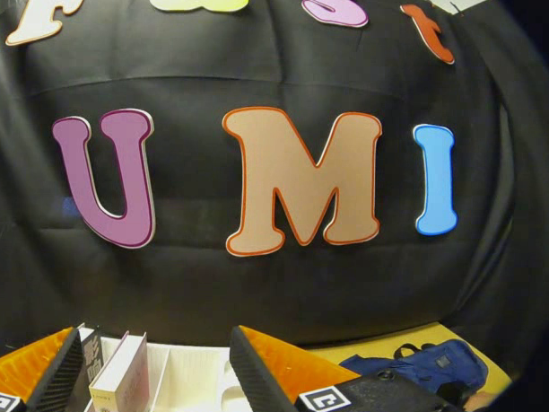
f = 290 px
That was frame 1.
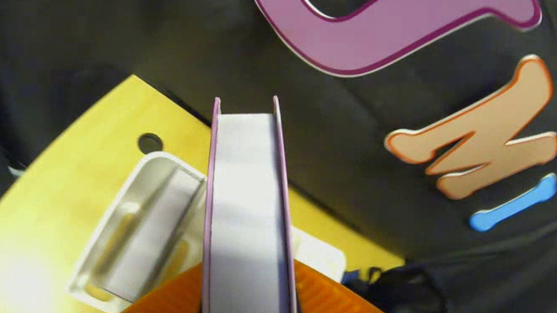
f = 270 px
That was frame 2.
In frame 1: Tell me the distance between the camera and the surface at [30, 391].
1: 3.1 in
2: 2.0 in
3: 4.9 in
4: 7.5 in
2
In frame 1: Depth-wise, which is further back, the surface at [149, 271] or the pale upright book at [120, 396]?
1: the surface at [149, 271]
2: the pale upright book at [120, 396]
1
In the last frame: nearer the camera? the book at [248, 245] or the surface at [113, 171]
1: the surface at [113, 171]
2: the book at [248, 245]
2
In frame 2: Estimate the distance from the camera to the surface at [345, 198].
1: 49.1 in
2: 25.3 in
2
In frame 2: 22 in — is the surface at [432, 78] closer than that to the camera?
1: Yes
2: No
1
